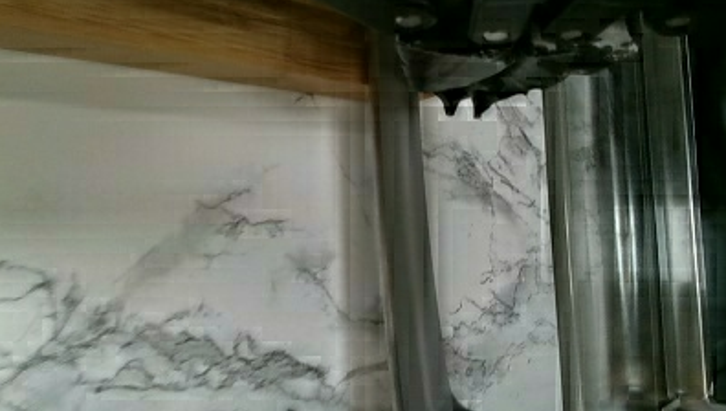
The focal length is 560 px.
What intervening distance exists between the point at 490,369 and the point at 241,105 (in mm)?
165

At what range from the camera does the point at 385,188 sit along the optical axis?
19.0 centimetres

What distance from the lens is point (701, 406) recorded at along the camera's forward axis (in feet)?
0.951

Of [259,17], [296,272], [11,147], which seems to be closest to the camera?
[11,147]

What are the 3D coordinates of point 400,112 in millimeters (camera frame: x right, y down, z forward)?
(13, -31, 191)

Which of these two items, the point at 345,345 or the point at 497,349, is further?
the point at 497,349

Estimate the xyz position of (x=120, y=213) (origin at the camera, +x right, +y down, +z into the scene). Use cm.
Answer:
(-7.1, 0.2, 16.6)

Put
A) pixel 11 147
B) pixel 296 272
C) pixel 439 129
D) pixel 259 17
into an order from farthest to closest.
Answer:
pixel 439 129
pixel 296 272
pixel 259 17
pixel 11 147

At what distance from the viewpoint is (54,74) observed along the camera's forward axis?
158 mm

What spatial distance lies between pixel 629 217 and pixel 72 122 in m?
0.276

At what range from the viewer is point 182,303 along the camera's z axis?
17.6 cm

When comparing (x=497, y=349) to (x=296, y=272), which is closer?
(x=296, y=272)

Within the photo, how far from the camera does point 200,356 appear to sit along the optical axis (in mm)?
178

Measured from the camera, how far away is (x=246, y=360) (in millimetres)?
188

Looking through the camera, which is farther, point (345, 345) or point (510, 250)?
point (510, 250)

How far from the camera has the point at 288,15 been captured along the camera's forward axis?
18.5 cm

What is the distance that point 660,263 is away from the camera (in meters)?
0.303

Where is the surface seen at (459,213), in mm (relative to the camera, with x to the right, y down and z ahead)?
(44, 4, 259)

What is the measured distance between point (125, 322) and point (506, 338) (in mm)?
178

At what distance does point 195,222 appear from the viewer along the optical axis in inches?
7.10

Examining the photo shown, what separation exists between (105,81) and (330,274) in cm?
9.9

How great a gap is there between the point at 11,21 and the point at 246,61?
62mm

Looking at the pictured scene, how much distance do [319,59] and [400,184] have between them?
0.050m
